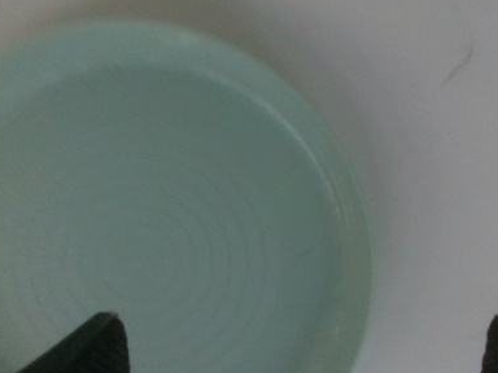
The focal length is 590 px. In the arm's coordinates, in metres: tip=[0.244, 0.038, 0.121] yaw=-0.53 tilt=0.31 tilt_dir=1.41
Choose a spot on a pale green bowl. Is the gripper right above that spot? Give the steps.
Pale green bowl: at (125, 226)
Where the gripper would land: (324, 259)
Offset right in the picture ≈ -0.079 m
Offset up in the picture ≈ 0.013 m
Picture right, in the arm's axes = (cos(yaw), sin(yaw)) = (cos(-0.53), sin(-0.53)) = (0.863, -0.506)
Picture up, in the arm's axes = (-sin(yaw), cos(yaw)) = (0.506, 0.863)
Move = offset right × picture right + offset up × picture up = -0.079 × (0.863, -0.506) + 0.013 × (0.506, 0.863) = (-0.062, 0.051) m
Goal = tip + move = (0.244, 0.038) + (-0.062, 0.051) = (0.182, 0.089) m
Distance to move = √((-0.062)² + 0.051²) = 0.080 m
Lined up (within 0.02 m)? 0.080 ≥ 0.02, so no
